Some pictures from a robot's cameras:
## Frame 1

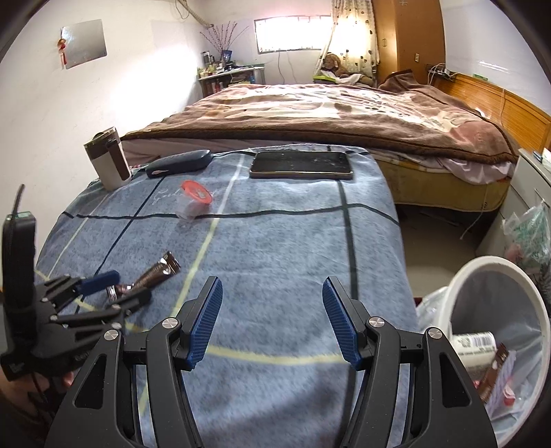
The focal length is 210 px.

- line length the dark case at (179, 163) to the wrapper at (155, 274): 0.24 m
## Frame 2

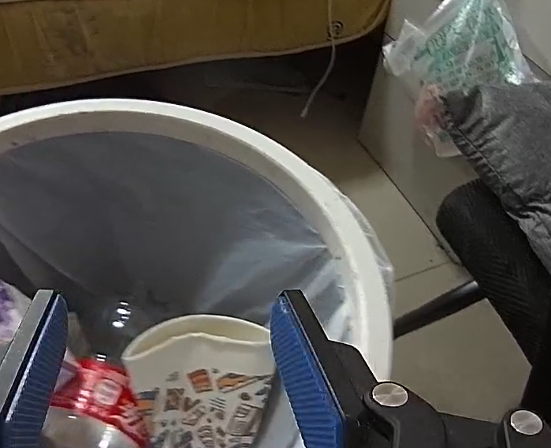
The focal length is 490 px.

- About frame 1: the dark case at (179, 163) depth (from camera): 0.36 m
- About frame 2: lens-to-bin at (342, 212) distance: 0.21 m
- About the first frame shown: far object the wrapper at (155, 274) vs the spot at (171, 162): The spot at (171, 162)
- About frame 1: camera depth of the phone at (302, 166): 0.31 m
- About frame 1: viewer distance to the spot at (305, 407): 0.10 m
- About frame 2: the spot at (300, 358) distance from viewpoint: 0.10 m
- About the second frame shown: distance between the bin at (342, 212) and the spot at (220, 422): 0.12 m
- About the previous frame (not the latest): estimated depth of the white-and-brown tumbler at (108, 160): 0.33 m
